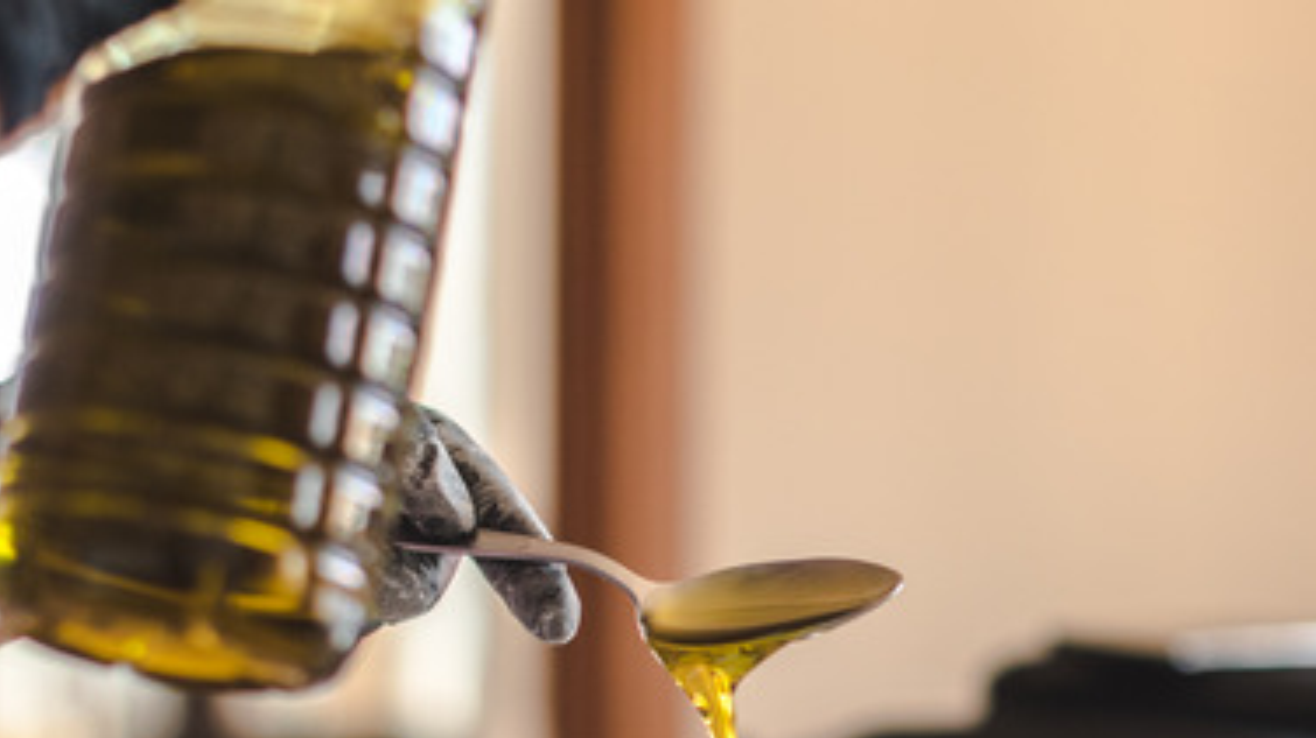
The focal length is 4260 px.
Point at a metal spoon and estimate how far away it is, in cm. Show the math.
Position in the image: (712, 592)
Edge pixels: (407, 543), (876, 606)
Size in the image = sqrt((876 - 407)**2 + (606 - 543)**2) = 473 px
Real size ~ 10.4 cm
Distance = focal length * real size / size in the image = 4260 * 10.4 / 473 = 93.7 cm
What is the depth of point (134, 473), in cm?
78.1
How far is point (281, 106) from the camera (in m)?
0.797
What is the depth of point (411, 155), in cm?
81.0
